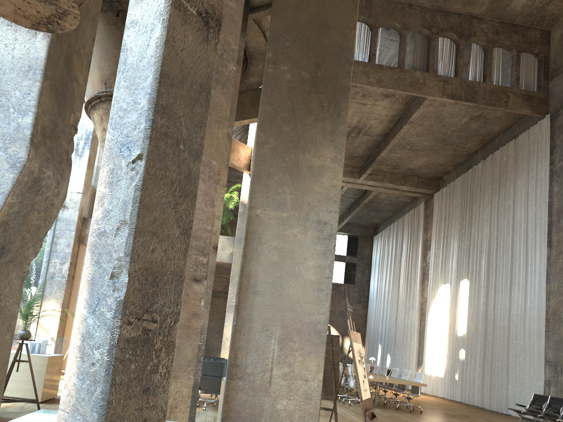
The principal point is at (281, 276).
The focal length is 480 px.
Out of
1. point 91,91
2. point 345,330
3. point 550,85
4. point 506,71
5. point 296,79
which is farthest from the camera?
point 345,330

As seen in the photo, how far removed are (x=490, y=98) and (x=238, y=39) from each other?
1116 centimetres

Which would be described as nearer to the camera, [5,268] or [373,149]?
[5,268]

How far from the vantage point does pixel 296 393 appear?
5.46 metres

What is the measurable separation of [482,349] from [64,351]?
176 ft

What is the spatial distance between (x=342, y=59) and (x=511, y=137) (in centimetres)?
1220

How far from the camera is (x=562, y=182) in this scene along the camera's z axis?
43.2 feet

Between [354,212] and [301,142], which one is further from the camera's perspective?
[354,212]

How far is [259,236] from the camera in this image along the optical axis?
5.65m

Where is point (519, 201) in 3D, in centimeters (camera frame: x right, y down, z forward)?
(726, -229, 1476)

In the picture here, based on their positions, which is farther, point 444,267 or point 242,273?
point 444,267

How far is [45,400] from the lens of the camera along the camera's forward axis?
7766 millimetres

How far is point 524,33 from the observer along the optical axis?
569 inches

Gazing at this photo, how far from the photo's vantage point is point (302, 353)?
218 inches

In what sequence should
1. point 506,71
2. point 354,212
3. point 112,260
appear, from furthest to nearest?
point 354,212, point 506,71, point 112,260

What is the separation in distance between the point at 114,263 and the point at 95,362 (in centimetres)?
40

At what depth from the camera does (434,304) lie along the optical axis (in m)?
19.8

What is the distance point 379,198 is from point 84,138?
1591cm

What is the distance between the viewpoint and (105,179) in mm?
2089

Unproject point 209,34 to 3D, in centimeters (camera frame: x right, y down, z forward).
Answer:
(-33, -112, 224)

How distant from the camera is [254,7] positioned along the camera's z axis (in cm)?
756

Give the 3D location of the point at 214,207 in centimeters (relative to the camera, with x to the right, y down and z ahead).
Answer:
(-70, -71, 504)

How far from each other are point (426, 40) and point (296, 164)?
36.3 ft
